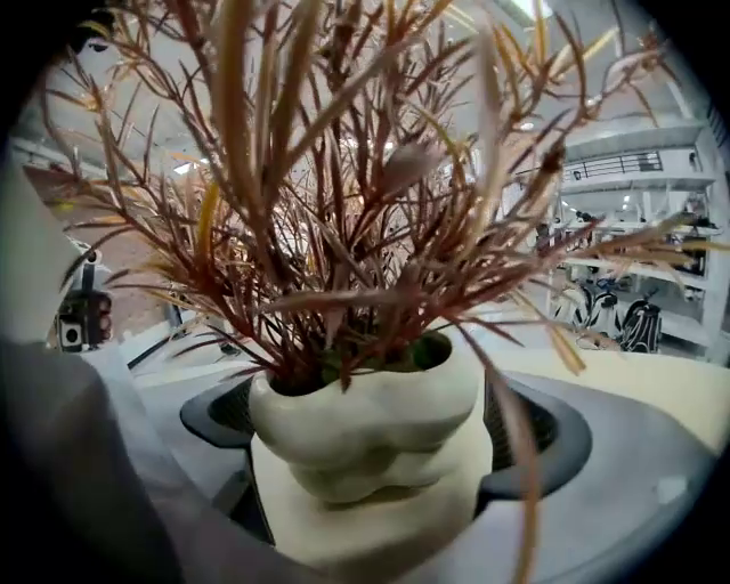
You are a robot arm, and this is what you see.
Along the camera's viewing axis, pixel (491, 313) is 1.68 m out.
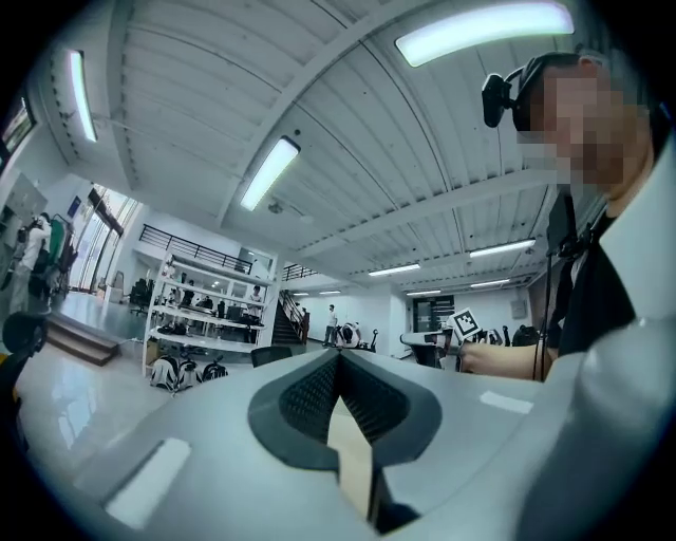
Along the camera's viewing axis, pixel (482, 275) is 3.95 m out.
